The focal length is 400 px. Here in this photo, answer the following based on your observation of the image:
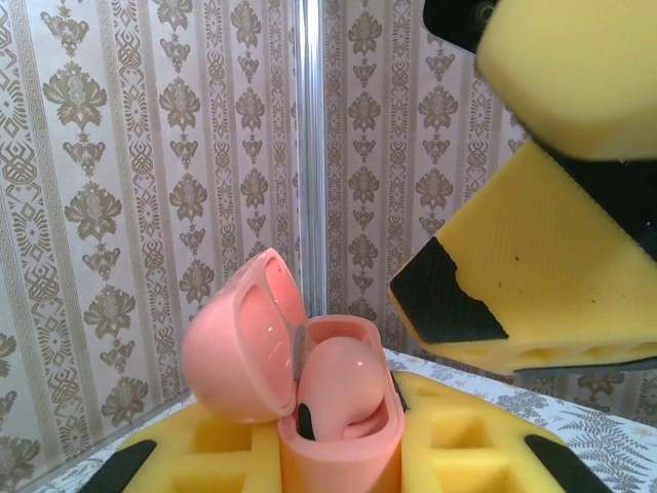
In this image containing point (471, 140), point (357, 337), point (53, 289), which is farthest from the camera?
point (471, 140)

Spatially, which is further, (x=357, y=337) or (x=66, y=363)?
(x=66, y=363)

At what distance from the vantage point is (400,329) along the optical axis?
2.624 ft

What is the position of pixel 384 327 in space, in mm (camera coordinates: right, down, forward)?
(107, 164, 821)

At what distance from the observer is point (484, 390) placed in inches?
24.10

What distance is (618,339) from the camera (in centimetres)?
7.1

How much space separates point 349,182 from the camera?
2.604 feet

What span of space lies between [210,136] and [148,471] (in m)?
0.626

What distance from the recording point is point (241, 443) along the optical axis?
69mm

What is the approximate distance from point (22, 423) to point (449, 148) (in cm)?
70.1

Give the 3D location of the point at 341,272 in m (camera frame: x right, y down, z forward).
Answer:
(0.020, 0.054, 0.855)

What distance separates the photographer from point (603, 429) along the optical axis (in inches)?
20.67

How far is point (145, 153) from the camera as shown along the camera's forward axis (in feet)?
1.773

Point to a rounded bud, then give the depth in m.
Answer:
(334, 385), 0.071 m

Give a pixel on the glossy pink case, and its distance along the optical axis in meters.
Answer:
(241,354), 0.055 meters

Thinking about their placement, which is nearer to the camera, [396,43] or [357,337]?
[357,337]

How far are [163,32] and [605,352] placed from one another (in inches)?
24.52

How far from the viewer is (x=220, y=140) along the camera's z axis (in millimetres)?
642

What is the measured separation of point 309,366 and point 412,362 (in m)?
0.658
